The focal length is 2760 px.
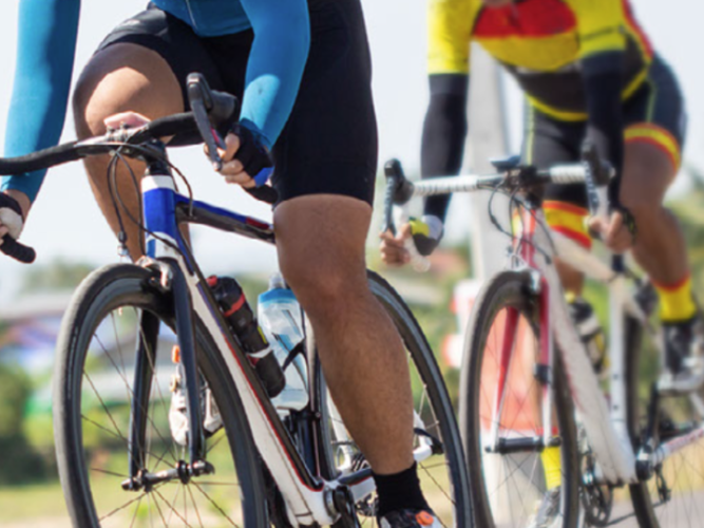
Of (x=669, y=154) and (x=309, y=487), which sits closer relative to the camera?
(x=309, y=487)

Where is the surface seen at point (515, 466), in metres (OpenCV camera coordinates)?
(0.54, 0.67, 9.18)

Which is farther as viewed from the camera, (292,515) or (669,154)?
(669,154)

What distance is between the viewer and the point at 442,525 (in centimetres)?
742

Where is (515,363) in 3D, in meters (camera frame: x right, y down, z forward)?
(0.55, 0.34, 9.32)

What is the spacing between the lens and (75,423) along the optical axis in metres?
5.38

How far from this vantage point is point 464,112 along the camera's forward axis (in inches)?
392

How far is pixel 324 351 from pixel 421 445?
1.14 metres

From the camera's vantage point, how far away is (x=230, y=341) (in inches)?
253

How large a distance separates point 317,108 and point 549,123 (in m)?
5.14

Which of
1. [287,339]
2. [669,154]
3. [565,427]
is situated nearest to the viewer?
[287,339]

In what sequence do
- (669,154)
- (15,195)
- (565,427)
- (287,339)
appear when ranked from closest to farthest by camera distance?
1. (15,195)
2. (287,339)
3. (565,427)
4. (669,154)

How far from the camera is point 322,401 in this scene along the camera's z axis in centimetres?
741

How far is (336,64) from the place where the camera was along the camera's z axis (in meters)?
6.97

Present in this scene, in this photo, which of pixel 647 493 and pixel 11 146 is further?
pixel 647 493

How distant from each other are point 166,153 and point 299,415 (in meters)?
1.32

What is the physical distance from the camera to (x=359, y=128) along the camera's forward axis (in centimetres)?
694

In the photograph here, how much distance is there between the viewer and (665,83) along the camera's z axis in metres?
11.7

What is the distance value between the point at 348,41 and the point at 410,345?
1.30m

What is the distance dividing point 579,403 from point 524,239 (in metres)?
0.65

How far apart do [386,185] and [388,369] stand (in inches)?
82.1

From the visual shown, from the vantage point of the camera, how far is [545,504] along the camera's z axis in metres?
9.17

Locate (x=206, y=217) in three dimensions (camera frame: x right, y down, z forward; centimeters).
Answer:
(-35, -11, 660)
